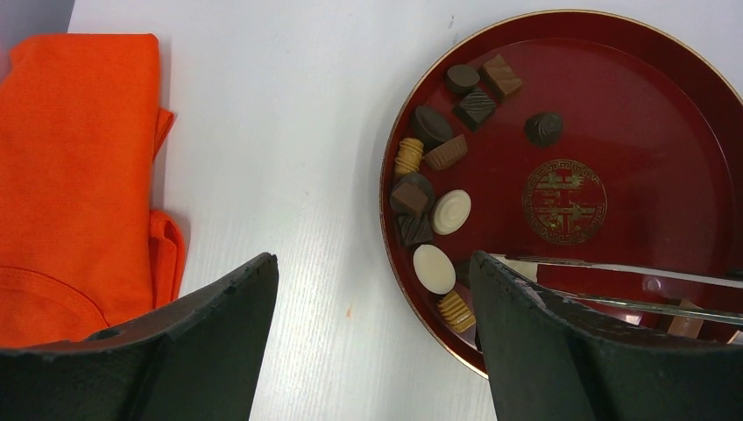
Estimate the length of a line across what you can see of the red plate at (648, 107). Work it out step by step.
True size ≈ 20.7 cm
Opposite edges: (500, 23), (598, 261)
Apparent size = √((598 - 500)² + (261 - 23)²) = 257 px
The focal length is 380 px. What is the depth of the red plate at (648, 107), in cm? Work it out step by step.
Distance = focal length · true size / apparent size = 380 · 20.7 / 257 = 30.6 cm
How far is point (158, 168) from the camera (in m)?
0.314
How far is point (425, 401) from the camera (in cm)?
29.8
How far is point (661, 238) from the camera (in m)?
0.305
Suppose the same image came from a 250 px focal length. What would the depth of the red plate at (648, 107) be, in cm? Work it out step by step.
Distance = focal length · true size / apparent size = 250 · 20.7 / 257 = 20.1 cm
